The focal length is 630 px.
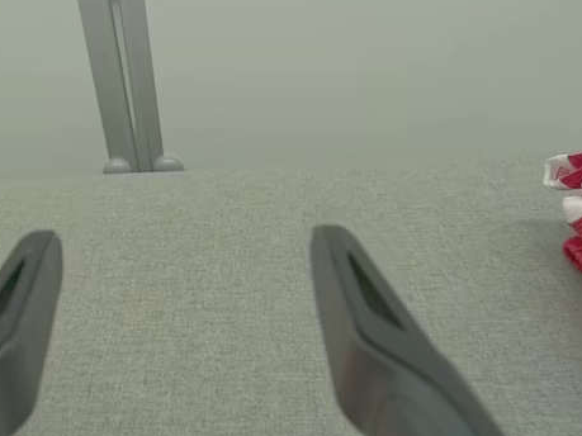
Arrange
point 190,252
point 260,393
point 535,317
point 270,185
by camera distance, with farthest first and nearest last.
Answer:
point 270,185 → point 190,252 → point 535,317 → point 260,393

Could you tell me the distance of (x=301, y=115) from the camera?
78.5 cm

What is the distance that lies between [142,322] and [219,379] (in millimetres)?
59

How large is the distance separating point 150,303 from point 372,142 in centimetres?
51.1

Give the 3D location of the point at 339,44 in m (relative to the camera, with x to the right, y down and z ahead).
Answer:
(0.055, -0.199, 0.739)

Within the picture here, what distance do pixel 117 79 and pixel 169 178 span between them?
316 mm

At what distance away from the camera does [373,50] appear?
745 millimetres

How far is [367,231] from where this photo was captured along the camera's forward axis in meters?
0.417

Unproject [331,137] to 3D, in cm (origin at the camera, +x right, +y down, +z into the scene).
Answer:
(5.0, -10.0, 80.3)

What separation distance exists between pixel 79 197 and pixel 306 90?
0.380 meters

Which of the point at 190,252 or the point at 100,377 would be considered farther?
the point at 190,252

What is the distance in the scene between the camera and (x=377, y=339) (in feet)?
0.282

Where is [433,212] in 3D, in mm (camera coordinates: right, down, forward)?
(92, -4, 439)

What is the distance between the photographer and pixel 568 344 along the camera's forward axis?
13.10 inches

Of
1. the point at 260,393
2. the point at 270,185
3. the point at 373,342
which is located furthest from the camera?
the point at 270,185

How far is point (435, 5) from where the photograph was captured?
28.40 inches

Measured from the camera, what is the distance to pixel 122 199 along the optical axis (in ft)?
1.501

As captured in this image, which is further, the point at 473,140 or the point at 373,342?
the point at 473,140

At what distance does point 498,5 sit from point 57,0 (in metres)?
0.494

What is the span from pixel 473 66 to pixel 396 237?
0.421 m

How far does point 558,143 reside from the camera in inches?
32.10

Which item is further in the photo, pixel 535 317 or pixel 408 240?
pixel 408 240

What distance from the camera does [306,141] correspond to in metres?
0.804
